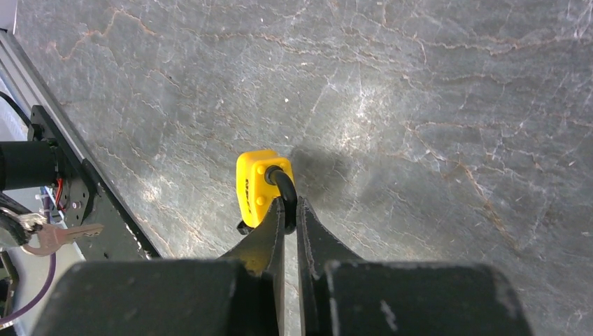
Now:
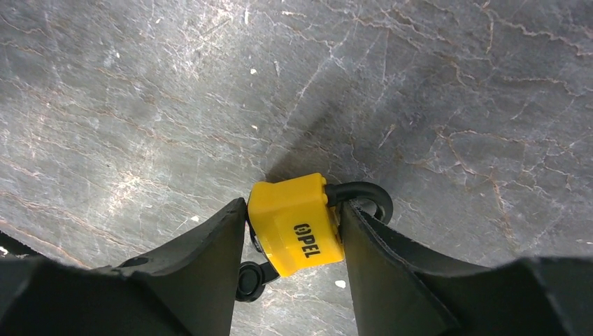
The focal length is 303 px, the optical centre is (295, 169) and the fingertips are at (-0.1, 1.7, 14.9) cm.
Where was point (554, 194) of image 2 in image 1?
[528, 176]
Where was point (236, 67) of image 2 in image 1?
[278, 99]
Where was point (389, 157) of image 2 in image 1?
[374, 151]
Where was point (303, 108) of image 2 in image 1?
[314, 120]
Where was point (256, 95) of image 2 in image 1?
[288, 115]
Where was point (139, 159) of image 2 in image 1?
[221, 167]
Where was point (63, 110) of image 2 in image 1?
[192, 138]
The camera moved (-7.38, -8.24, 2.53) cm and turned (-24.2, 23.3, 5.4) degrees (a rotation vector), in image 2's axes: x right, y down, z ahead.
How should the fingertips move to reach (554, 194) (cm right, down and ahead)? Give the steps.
Same point in image 1: (528, 176)
Lens distortion: small
Corrected for the turn = (528, 176) rotated by (24.2, -23.3, -5.4) degrees = (376, 37)
Shift in x = 376 − 554 = -178 px
Pixels from centre = 376 − 295 = 81 px
Depth = (focal length × move right − pixels from centre × move ahead) / shift = (303 × (-7.38) − 81 × 2.53) / (-178) = (-2236.14 − 204.93) / (-178) = -2441.07 / (-178) = 13.7 cm
Right of the camera ≈ 11.9 cm
Down from the camera ≈ 1.2 cm
Offset = (right, down, depth) − fingertips = (11.9, 1.2, 13.7) − (-0.1, 1.7, 14.9) = (12.0, -0.5, -1.2) cm
Between the fingers? no
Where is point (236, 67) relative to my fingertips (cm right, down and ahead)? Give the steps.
Same point in image 1: (278, 99)
Lens distortion: small
Corrected for the turn = (278, 99) rotated by (24.2, -23.3, -5.4) degrees = (103, -76)
Shift in y = -76 − 67 = -143 px
Pixels from centre = -76 − 169 = -245 px
Depth = (focal length × move down − pixels from centre × move ahead) / shift = (303 × (-8.24) − (-245) × 2.53) / (-143) = (-2496.72 − (-619.85)) / (-143) = -1876.87 / (-143) = 13.1 cm
Right of the camera = (x − centre x) × depth / focal length = (236 − 295) × 13.1 / 303 = -2.6 cm
Down from the camera = (y − centre y) × depth / focal length = (67 − 169) × 13.1 / 303 = -4.4 cm
Offset = (right, down, depth) − fingertips = (-2.6, -4.4, 13.1) − (-0.1, 1.7, 14.9) = (-2.5, -6.1, -1.8) cm
Between the fingers? no
